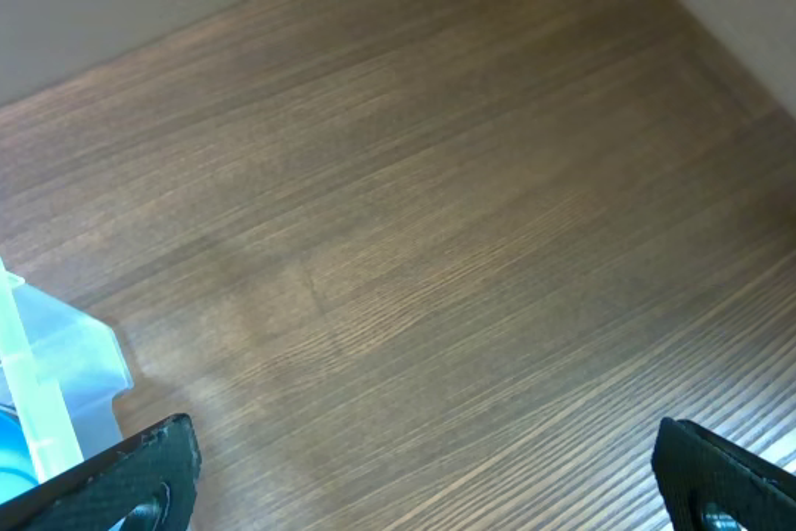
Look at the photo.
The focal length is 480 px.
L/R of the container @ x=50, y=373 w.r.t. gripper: left
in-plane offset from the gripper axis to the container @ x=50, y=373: left by 23 centimeters / down by 10 centimeters
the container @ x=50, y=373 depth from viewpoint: 28 centimeters
